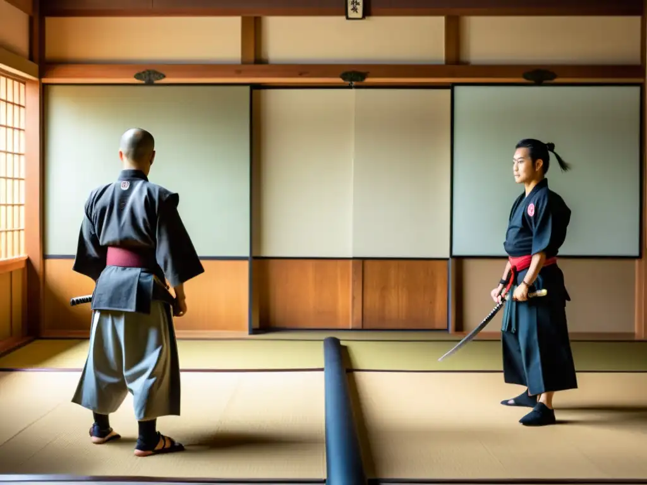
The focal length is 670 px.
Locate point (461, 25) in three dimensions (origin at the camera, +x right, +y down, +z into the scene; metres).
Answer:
(1.09, -1.71, 5.30)

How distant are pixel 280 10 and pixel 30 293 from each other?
9.65 feet

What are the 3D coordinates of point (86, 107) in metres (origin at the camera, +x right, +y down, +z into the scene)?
(-1.87, -1.06, 5.30)

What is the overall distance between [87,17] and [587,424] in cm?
457

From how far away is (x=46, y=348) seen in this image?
15.8ft

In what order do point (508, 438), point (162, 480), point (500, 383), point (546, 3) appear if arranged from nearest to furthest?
point (162, 480)
point (508, 438)
point (500, 383)
point (546, 3)

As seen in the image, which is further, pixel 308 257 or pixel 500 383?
pixel 308 257

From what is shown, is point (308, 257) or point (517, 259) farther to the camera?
point (308, 257)

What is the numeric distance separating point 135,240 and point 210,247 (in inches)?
104

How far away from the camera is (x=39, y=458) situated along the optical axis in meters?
2.63

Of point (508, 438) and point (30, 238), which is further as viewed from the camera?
point (30, 238)

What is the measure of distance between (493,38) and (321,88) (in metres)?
1.40

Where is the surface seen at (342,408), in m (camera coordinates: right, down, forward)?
(0.09, 0.76, 3.10)

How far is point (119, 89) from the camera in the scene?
529 centimetres

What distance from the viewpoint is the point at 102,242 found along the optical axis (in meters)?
2.79

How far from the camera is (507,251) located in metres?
3.35

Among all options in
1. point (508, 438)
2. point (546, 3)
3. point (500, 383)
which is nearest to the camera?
point (508, 438)

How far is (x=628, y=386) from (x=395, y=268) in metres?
2.11

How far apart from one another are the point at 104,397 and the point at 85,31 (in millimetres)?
3535

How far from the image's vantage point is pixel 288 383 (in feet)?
12.5

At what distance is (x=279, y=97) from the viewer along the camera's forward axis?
5.41 m

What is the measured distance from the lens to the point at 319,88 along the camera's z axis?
17.7ft

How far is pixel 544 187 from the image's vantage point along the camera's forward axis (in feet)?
10.5
